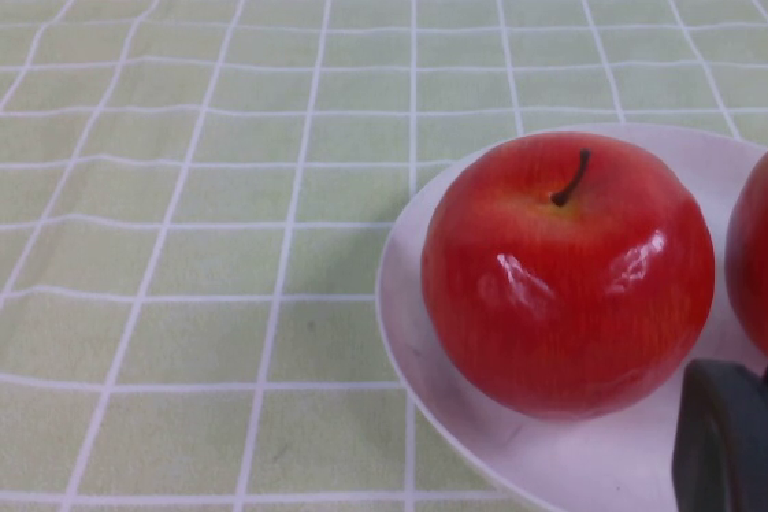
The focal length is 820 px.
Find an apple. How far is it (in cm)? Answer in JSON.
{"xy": [567, 263], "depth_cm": 20.6}
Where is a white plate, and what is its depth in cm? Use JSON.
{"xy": [594, 475], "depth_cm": 23.9}
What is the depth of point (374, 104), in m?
0.390
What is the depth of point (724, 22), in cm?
44.9
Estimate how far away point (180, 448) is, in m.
0.250
